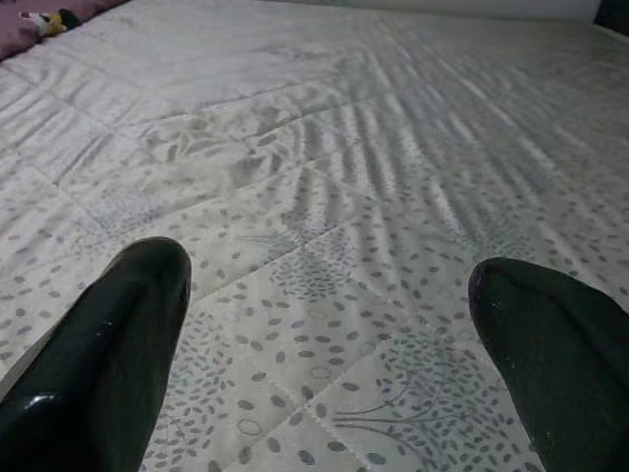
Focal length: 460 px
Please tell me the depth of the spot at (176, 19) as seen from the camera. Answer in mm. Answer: Depth: 959 millimeters.
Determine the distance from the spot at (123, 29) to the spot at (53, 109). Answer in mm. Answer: Best guess: 413 millimeters.
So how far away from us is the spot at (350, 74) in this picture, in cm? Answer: I'd estimate 72.3 centimeters.
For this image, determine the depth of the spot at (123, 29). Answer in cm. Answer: 87.0 centimeters or so.
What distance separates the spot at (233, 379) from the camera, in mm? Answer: 243 millimeters, roughly.
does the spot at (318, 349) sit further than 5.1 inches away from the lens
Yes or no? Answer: yes
